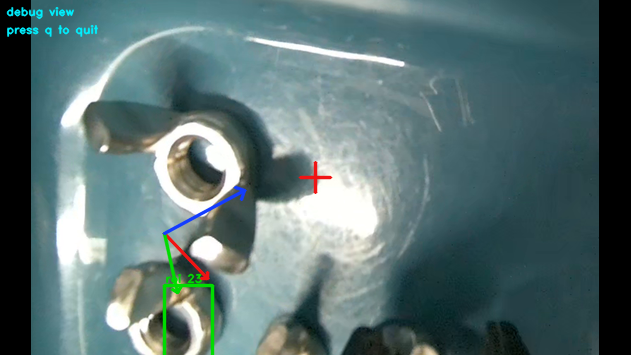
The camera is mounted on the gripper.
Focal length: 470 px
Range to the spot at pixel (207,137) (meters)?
0.107 m
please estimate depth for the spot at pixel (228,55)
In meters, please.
0.105 m
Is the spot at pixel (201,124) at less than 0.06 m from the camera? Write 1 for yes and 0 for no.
0
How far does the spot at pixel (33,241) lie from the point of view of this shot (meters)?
0.129 m
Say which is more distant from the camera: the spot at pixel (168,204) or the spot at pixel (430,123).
the spot at pixel (168,204)
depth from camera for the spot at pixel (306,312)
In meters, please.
0.118 m
